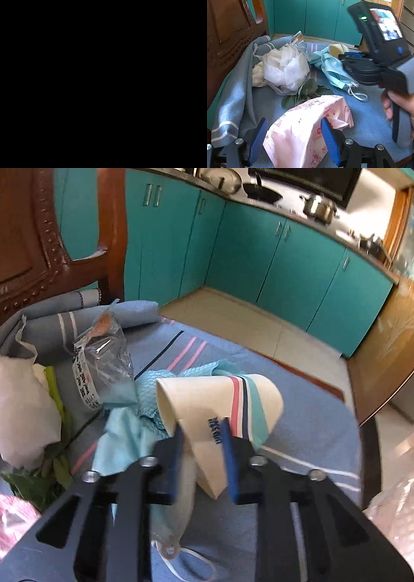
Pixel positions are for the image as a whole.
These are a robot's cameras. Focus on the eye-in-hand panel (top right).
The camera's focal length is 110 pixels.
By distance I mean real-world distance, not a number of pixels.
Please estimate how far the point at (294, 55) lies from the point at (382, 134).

Estimated: 21.8 cm.

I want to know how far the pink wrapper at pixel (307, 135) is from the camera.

I'd say 10.4 cm.

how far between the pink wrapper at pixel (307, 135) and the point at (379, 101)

Approximately 21.1 cm.

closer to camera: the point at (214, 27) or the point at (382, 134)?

Going with the point at (214, 27).

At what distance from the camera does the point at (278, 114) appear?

Its depth is about 17.7 cm.

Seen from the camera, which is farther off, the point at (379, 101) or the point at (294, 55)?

The point at (379, 101).

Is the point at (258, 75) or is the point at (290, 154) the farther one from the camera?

The point at (258, 75) lies farther out.

